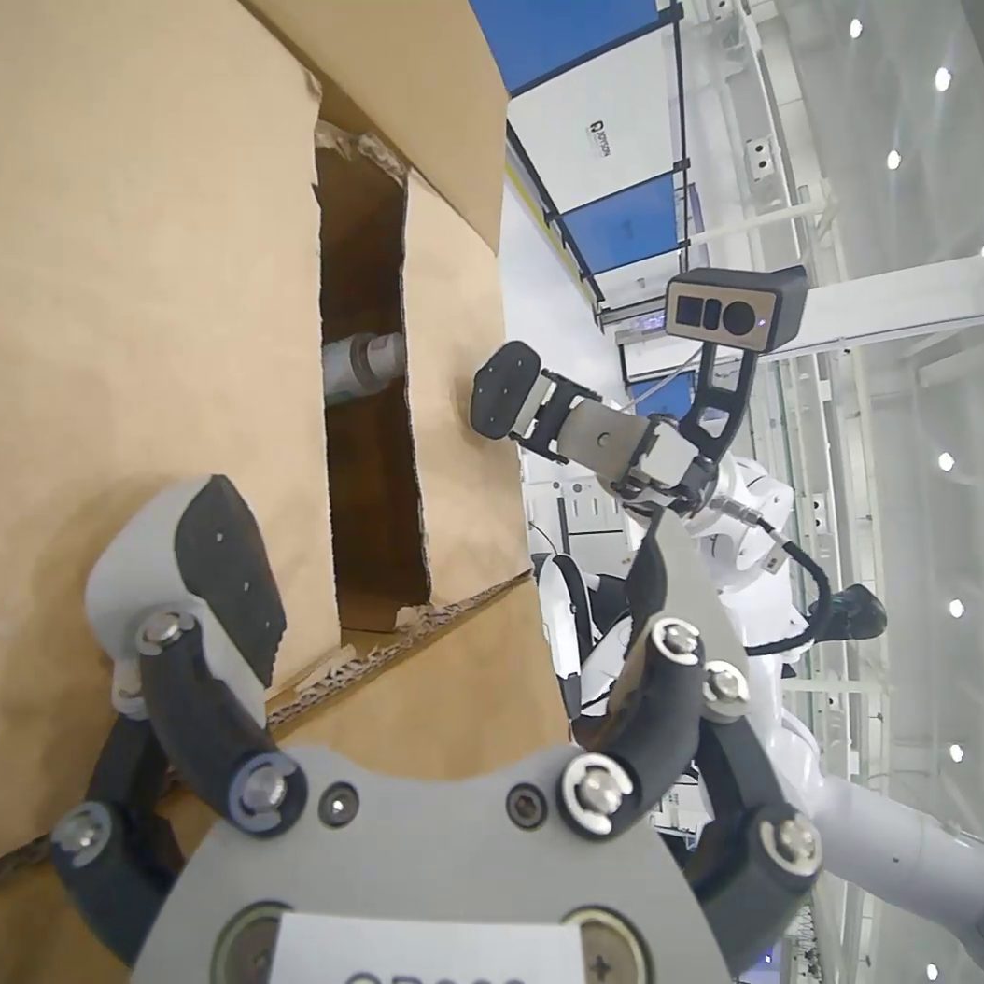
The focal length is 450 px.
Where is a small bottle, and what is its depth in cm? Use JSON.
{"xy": [360, 363], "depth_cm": 28.1}
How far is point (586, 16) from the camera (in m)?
2.019
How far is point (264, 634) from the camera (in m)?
0.107
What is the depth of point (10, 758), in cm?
7.9
